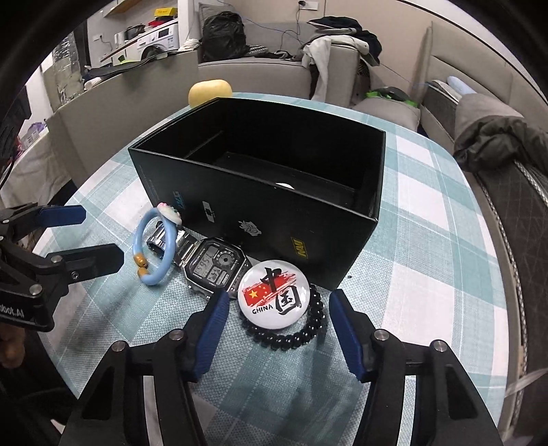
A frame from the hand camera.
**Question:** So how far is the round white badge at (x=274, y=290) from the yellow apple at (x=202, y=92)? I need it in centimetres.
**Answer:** Straight line: 31.8 cm.

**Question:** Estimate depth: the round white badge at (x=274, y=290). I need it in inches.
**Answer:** Somewhere near 4.8 in.

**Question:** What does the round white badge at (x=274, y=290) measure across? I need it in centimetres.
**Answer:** My estimate is 4.2 cm.

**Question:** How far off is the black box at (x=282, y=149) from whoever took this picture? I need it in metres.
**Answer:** Close to 0.202 m.

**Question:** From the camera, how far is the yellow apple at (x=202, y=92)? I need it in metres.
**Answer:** The camera is 0.259 m from the yellow apple at (x=202, y=92).

